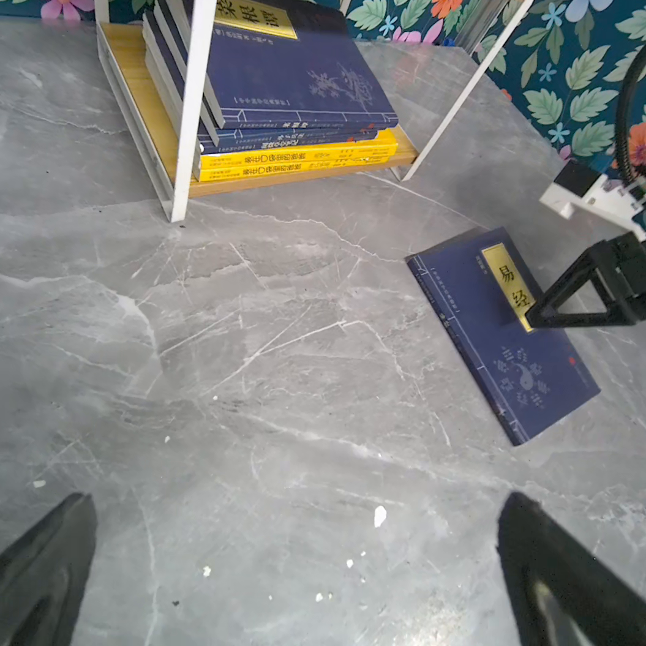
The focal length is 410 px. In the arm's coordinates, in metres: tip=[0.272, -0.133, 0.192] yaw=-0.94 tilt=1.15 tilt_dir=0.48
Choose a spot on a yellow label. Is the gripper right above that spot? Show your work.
Yellow label: at (508, 277)
Where the gripper would land: (189, 582)
Offset right in the picture ≈ 0.301 m
Offset up in the picture ≈ 0.259 m
Picture right, in the arm's axes = (cos(yaw), sin(yaw)) = (cos(-0.94), sin(-0.94)) = (0.590, -0.808)
Picture up, in the arm's axes = (-sin(yaw), cos(yaw)) = (0.808, 0.590)
Move = offset right * picture right + offset up * picture up = 0.301 * (0.590, -0.808) + 0.259 * (0.808, 0.590) = (0.387, -0.090) m
Target = tip + move = (0.272, -0.133) + (0.387, -0.090) = (0.659, -0.223) m
Distance to move = sqrt(0.387^2 + (-0.090)^2) = 0.397 m
Lined up (within 0.02 m)? 0.397 >= 0.02, so no
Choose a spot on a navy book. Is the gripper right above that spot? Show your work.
Navy book: at (525, 364)
Where the gripper would land: (189, 582)
Offset right in the picture ≈ 0.293 m
Offset up in the picture ≈ 0.165 m
Picture right, in the arm's axes = (cos(yaw), sin(yaw)) = (cos(-0.94), sin(-0.94)) = (0.590, -0.808)
Picture up, in the arm's axes = (-sin(yaw), cos(yaw)) = (0.808, 0.590)
Move = offset right * picture right + offset up * picture up = 0.293 * (0.590, -0.808) + 0.165 * (0.808, 0.590) = (0.306, -0.139) m
Target = tip + move = (0.272, -0.133) + (0.306, -0.139) = (0.578, -0.272) m
Distance to move = sqrt(0.306^2 + (-0.139)^2) = 0.336 m
Lined up (within 0.02 m)? 0.336 >= 0.02, so no
